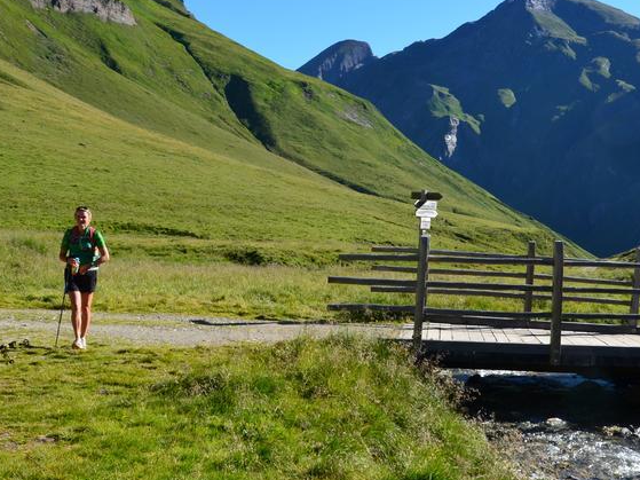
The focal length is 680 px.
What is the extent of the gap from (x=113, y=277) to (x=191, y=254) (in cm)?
2183

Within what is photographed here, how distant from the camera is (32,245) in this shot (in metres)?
32.3

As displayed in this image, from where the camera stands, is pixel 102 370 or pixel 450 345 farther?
pixel 450 345

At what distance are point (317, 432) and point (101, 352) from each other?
229 inches

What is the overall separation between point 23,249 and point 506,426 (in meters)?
24.2

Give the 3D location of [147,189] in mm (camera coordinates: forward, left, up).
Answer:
(77759, 19250, 5678)

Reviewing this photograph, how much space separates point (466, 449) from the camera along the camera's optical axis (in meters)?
9.40

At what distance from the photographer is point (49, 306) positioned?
1979cm

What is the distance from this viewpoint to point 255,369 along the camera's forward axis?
10.9 m

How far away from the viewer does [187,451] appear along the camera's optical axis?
7.72 metres

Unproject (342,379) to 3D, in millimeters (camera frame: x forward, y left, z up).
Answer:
(10911, -383, -2239)

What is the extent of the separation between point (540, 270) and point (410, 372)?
33800 mm

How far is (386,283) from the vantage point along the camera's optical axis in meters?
15.8

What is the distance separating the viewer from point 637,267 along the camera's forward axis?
1512 cm

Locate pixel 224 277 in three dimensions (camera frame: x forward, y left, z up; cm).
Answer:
(2830, 386, -155)

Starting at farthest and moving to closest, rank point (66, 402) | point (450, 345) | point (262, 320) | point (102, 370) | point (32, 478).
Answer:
point (262, 320), point (450, 345), point (102, 370), point (66, 402), point (32, 478)

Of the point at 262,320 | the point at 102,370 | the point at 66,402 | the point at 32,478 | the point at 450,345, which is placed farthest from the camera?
the point at 262,320

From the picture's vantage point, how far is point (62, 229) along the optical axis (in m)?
55.2

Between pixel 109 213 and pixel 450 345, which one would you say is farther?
pixel 109 213

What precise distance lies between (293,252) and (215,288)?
2702 cm

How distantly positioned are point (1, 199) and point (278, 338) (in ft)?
181

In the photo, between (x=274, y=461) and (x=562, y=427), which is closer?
(x=274, y=461)

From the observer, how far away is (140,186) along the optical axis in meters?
78.6
